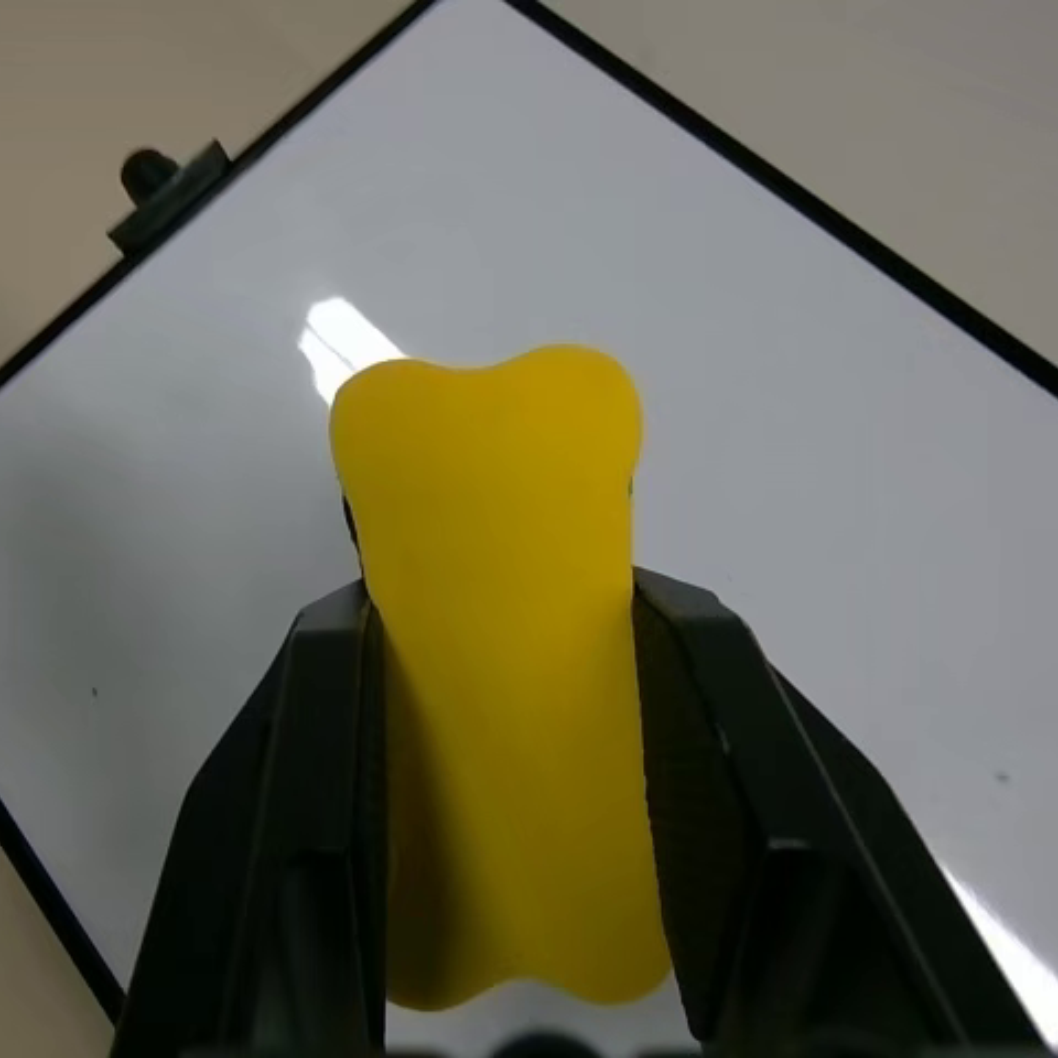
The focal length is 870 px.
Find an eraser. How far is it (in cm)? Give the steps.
Pixel: (494, 730)
Edge pixels: (482, 366), (514, 977)
Apparent size = √((514 - 482)² + (977 - 366)²) = 612 px
Actual size ≈ 6.4 cm
Distance from the camera = focal length × actual size / apparent size = 870 × 6.4 / 612 = 9.1 cm
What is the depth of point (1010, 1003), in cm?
5.5
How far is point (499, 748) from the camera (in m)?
0.087
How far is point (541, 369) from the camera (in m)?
0.097
